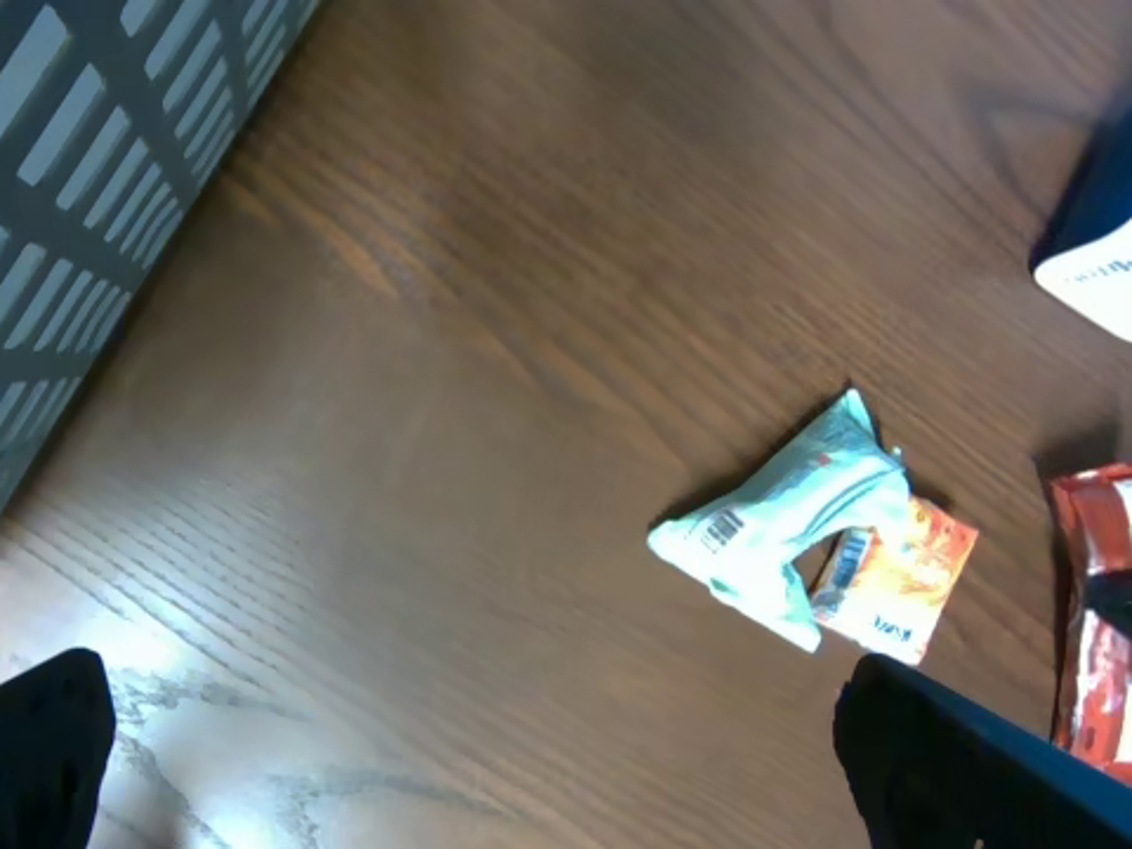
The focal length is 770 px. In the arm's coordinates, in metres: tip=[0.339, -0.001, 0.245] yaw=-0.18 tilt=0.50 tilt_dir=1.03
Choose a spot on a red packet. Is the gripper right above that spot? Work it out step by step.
Red packet: at (1107, 498)
Spot straight below the gripper: (360, 504)
Gap right in the picture ≈ 0.377 m
Gap up in the picture ≈ 0.001 m
Picture right, in the arm's axes = (cos(yaw), sin(yaw)) = (cos(-0.18), sin(-0.18)) = (0.984, -0.179)
Picture up, in the arm's axes = (-sin(yaw), cos(yaw)) = (0.179, 0.984)
Move = gap right · picture right + gap up · picture up = 0.377 · (0.984, -0.179) + 0.001 · (0.179, 0.984) = (0.371, -0.066) m
Goal = tip + move = (0.339, -0.001) + (0.371, -0.066) = (0.710, -0.067) m
Length of the move = √(0.371² + (-0.066)²) = 0.377 m
Lined up (within 0.02 m)? 0.377 ≥ 0.02, so no
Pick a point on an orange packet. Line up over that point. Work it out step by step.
Orange packet: at (885, 581)
Spot straight below the gripper: (360, 504)
Gap right in the picture ≈ 0.247 m
Gap up in the picture ≈ -0.036 m
Picture right, in the arm's axes = (cos(yaw), sin(yaw)) = (cos(-0.18), sin(-0.18)) = (0.984, -0.179)
Picture up, in the arm's axes = (-sin(yaw), cos(yaw)) = (0.179, 0.984)
Move = gap right · picture right + gap up · picture up = 0.247 · (0.984, -0.179) + (-0.036) · (0.179, 0.984) = (0.237, -0.080) m
Goal = tip + move = (0.339, -0.001) + (0.237, -0.080) = (0.576, -0.081) m
Length of the move = √(0.237² + (-0.080)²) = 0.250 m
Already lined up (within 0.02 m)? 0.250 ≥ 0.02, so no
